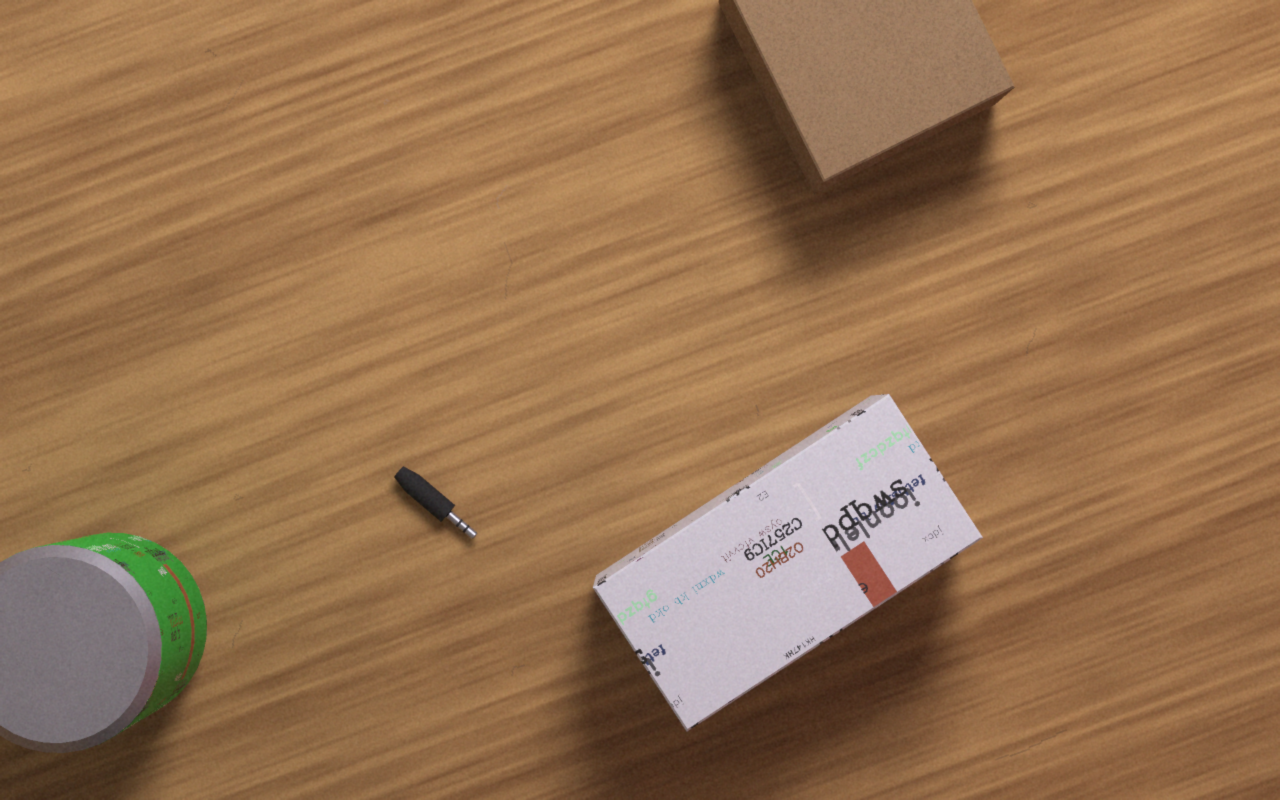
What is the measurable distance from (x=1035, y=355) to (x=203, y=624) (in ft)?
1.126

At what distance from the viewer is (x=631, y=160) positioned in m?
1.071

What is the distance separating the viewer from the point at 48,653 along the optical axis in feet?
3.148

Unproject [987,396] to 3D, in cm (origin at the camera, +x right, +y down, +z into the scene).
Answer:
(13.7, -0.1, 107.0)

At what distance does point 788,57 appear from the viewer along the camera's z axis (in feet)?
3.321

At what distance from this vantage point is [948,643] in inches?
42.11

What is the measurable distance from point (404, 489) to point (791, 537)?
166 millimetres

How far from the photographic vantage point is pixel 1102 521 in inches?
42.12

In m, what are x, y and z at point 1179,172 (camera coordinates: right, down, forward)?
(0.213, -0.090, 1.071)

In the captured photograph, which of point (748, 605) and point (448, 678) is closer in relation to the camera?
point (748, 605)

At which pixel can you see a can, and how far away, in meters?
(93,639), 0.959 meters

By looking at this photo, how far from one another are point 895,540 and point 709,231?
0.515 ft

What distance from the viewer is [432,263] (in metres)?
1.070

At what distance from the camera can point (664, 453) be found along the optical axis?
107.0cm

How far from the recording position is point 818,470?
991mm

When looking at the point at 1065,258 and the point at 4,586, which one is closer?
the point at 4,586

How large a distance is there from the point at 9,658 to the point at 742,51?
36.7cm
